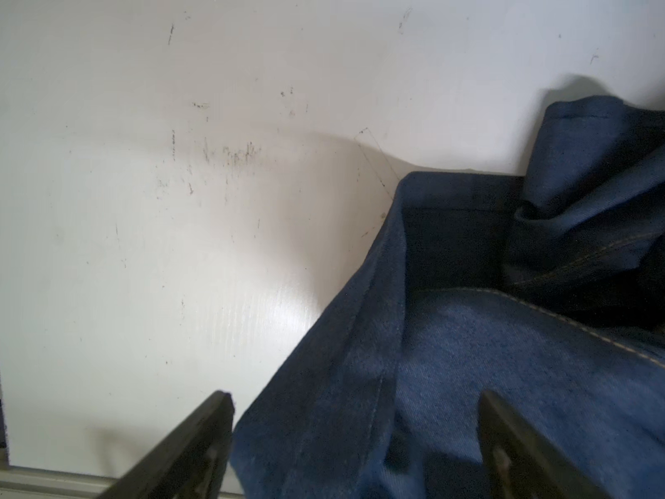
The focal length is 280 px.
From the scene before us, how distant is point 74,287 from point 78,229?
0.149ft

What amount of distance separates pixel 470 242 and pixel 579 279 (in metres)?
0.070

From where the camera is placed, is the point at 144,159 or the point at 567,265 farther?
the point at 144,159

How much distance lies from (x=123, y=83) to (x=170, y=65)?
1.41 inches

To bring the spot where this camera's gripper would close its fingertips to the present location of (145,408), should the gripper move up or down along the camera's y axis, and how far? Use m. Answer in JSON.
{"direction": "down", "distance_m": 0.080}

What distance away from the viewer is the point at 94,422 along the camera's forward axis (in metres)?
0.269

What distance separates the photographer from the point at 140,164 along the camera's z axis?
219 millimetres

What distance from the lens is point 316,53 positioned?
192 millimetres

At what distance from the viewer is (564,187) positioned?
172mm

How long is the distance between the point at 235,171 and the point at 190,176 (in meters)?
0.034

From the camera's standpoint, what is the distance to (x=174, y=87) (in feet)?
0.675

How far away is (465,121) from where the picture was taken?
0.191 meters

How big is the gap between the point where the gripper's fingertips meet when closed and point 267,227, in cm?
15.3

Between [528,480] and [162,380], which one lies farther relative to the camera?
[162,380]

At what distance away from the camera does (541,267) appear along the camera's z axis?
0.178 meters

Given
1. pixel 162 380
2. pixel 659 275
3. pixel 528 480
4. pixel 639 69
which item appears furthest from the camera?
pixel 162 380

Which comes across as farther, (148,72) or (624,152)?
(148,72)

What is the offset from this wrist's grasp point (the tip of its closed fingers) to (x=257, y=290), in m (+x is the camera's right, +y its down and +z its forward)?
(-0.067, -0.020, 0.137)

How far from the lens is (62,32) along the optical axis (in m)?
0.205

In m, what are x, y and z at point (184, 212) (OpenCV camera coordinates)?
(-0.111, -0.027, 0.223)

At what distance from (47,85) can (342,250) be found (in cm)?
23.4

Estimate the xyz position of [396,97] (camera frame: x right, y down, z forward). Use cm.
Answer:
(4.6, -10.0, 19.3)

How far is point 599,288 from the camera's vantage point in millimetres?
174

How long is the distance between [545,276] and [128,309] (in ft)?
1.043

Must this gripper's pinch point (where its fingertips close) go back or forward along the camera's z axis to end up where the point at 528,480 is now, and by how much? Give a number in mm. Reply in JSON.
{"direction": "back", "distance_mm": 30}

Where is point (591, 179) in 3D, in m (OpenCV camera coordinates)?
(0.173, -0.044, 0.171)

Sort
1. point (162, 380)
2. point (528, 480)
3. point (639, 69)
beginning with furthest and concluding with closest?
point (162, 380) → point (639, 69) → point (528, 480)
